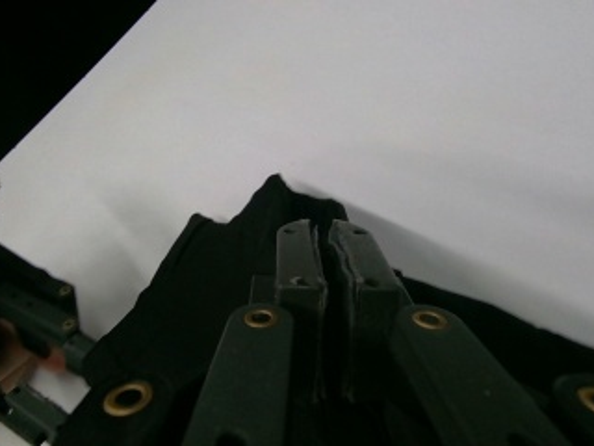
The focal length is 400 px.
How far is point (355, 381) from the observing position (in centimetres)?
8.1

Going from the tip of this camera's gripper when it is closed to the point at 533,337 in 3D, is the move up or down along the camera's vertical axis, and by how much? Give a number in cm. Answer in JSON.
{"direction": "down", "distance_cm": 3.4}

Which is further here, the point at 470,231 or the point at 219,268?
the point at 219,268

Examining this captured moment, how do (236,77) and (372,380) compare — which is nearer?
(372,380)

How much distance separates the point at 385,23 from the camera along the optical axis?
281 millimetres

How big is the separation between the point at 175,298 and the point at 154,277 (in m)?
0.03

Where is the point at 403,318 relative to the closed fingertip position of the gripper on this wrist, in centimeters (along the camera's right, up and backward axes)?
(1.4, -1.0, 4.3)

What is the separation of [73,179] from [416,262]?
0.34 m

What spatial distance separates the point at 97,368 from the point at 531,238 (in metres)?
0.20

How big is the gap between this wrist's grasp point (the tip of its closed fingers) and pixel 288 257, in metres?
0.02

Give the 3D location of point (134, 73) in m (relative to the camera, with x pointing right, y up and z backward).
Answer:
(-0.185, 0.170, -0.450)

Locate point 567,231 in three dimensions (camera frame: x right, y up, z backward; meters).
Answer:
(0.104, -0.003, -0.160)

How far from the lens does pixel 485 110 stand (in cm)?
20.5

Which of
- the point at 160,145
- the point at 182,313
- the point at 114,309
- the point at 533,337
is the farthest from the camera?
the point at 160,145

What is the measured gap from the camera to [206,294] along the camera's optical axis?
0.21m

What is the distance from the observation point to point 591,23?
0.21 meters

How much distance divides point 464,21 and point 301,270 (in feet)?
0.78

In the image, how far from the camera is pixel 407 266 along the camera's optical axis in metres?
0.18

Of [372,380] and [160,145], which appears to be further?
[160,145]

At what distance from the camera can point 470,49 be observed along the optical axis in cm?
23.3

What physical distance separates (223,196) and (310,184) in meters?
0.06

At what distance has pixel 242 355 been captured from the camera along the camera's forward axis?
59 mm

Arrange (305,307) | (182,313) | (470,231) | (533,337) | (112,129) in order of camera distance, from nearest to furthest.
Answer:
(305,307) → (533,337) → (470,231) → (182,313) → (112,129)

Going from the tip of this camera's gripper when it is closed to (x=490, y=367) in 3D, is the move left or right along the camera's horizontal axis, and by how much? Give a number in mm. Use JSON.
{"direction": "right", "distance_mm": 23}

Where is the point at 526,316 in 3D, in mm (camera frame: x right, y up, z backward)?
(86, -35, -154)

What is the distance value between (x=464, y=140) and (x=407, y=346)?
0.16 metres

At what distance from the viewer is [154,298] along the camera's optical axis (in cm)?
22.2
